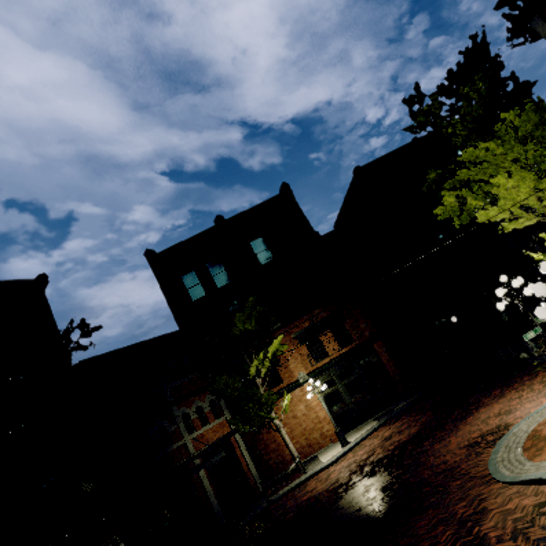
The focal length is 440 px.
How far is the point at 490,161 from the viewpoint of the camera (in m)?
12.4

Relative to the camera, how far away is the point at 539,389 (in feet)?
50.6

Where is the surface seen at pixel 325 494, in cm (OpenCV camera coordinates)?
(201, 844, 1822)

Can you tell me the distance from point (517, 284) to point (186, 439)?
17659 millimetres

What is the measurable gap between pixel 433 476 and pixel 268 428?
12.3 metres

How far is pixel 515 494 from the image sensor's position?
9989 mm

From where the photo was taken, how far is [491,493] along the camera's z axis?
1065 cm

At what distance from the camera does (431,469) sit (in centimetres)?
1428

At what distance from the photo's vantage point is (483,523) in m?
9.64

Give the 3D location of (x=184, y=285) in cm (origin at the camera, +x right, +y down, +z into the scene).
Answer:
(-574, 61, 2877)

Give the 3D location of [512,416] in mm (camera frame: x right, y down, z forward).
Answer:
(7570, 4411, 14588)

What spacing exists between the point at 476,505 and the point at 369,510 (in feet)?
14.0

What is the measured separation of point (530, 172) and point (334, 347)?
1798cm

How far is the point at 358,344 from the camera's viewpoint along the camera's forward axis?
90.5 ft

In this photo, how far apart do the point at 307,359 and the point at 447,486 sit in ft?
50.6

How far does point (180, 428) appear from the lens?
23716mm

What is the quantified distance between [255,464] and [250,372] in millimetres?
7081

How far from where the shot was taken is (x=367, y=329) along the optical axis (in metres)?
27.9
